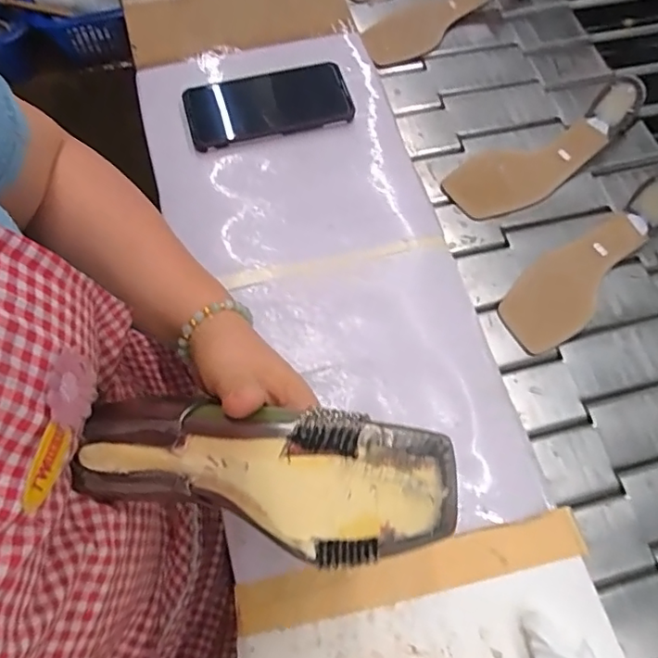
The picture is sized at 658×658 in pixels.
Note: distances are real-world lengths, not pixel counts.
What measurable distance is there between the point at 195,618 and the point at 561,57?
28.89 inches

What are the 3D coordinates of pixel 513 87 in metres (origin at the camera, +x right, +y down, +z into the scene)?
(0.218, -0.285, 0.658)

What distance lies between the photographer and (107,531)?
32.4cm

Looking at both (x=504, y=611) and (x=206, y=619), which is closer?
(x=504, y=611)

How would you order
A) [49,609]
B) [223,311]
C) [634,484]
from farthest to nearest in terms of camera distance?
1. [634,484]
2. [223,311]
3. [49,609]

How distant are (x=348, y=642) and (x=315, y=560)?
0.135 metres

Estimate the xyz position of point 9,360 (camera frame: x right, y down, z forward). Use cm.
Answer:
(-14.0, 1.4, 24.4)

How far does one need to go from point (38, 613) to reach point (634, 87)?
0.663m

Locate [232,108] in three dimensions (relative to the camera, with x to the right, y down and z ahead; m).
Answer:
(-0.096, -0.218, 0.553)

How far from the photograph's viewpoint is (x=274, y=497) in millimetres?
277

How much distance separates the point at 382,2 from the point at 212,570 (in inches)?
26.72

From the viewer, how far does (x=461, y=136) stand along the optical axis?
0.627m

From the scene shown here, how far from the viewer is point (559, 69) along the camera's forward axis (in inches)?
26.50

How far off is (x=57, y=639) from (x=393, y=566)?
213 mm

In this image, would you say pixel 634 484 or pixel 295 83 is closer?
pixel 634 484

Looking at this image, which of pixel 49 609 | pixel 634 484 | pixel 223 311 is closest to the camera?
pixel 49 609

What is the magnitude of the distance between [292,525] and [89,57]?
90.2 centimetres

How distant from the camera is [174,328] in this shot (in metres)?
0.379

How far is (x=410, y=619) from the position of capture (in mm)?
382

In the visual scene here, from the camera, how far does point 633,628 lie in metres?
0.510

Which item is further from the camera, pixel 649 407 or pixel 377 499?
pixel 649 407

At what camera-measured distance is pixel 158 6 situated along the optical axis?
61.6 centimetres

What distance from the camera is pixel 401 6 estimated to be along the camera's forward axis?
698 millimetres
